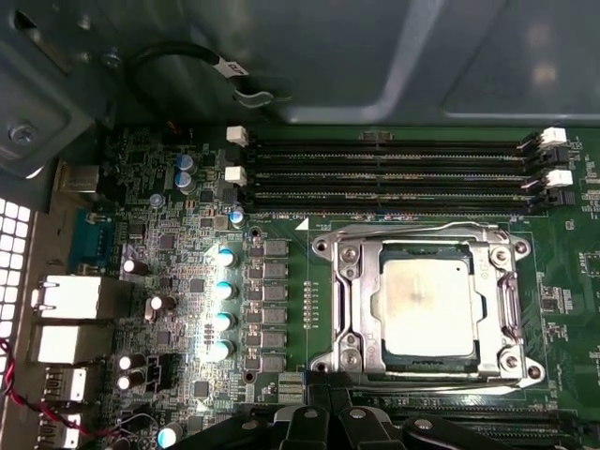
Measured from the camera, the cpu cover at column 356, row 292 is 16.7 cm away.
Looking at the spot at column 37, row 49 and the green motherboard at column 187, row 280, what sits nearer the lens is the spot at column 37, row 49.
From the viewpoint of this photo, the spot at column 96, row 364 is 16.1 cm away.
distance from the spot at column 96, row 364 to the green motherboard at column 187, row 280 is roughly 5.2 cm
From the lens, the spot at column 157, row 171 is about 18.8 cm away.
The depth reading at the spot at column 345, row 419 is 10.2 cm.
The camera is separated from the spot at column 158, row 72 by 15.1 cm.
